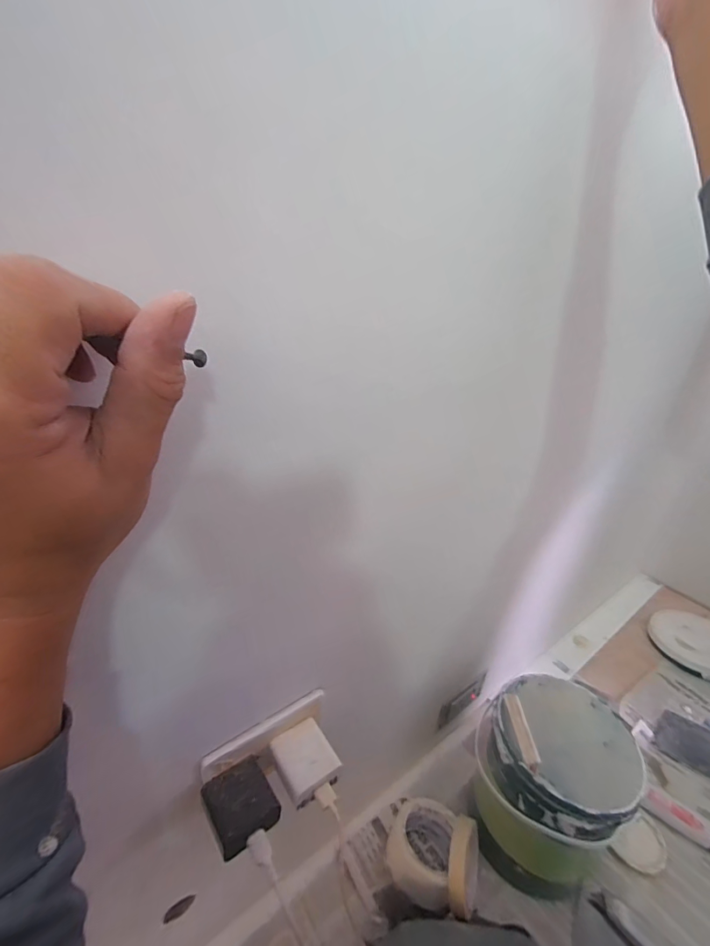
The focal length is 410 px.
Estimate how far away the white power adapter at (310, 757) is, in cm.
37.5
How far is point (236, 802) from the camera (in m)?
0.328
